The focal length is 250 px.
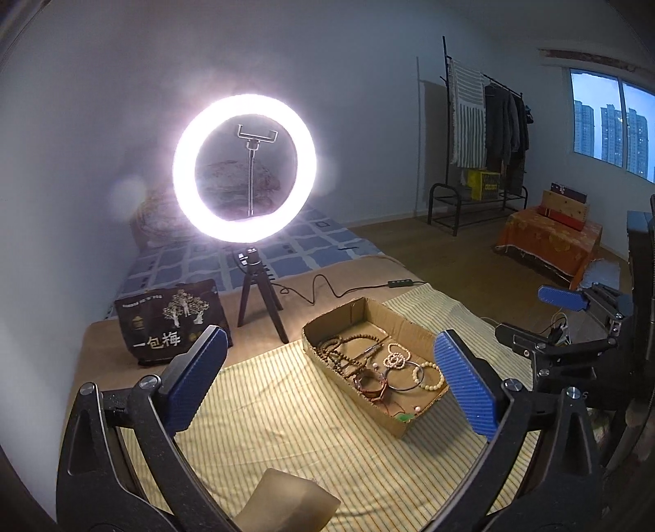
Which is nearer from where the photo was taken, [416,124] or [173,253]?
[173,253]

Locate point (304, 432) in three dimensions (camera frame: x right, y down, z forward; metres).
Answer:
(-0.036, 0.263, 0.315)

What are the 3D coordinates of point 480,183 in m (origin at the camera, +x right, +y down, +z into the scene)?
(1.359, -0.672, 1.885)

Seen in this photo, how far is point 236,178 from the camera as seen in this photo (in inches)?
43.23

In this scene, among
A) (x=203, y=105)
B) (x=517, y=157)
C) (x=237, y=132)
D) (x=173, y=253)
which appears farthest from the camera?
(x=517, y=157)

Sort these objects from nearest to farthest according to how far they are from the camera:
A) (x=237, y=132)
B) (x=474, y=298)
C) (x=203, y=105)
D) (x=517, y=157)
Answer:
(x=237, y=132) → (x=474, y=298) → (x=203, y=105) → (x=517, y=157)

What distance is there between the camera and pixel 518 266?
136.6cm

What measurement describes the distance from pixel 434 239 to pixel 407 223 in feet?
1.29

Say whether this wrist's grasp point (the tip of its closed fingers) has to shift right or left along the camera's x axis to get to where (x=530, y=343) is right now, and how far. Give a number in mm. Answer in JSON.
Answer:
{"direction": "right", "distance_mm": 141}

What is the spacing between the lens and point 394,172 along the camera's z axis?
2048 mm

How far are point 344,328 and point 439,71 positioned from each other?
257.1 centimetres

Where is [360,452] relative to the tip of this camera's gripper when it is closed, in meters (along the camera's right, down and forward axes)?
(0.046, 0.243, 0.150)

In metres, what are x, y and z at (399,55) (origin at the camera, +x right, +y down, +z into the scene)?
(0.611, -1.749, 1.586)

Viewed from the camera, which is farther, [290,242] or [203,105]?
[203,105]

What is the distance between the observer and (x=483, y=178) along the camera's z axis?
188.0 cm

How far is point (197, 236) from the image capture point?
1128 millimetres

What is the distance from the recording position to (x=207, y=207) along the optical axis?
37.2cm

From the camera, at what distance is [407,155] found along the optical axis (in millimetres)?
2021

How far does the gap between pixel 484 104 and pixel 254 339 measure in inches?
97.63

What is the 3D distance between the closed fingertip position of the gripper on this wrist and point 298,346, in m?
0.39

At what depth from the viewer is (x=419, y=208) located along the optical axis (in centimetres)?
230.8

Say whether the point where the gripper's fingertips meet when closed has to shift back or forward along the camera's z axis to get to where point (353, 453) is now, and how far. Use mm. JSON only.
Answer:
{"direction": "forward", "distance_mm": 150}

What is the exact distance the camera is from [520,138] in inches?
67.22

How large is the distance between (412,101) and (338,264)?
1.87m

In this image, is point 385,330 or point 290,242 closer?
point 385,330

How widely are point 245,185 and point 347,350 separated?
37.09 inches

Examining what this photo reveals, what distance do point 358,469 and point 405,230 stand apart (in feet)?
6.31
